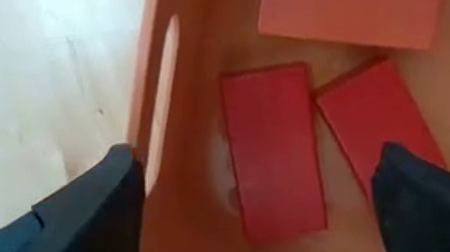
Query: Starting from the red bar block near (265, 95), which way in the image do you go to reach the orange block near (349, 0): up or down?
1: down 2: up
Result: 2
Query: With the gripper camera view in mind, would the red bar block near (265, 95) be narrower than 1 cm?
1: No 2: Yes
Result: 1
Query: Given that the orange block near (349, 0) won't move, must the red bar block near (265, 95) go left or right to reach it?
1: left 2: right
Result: 2
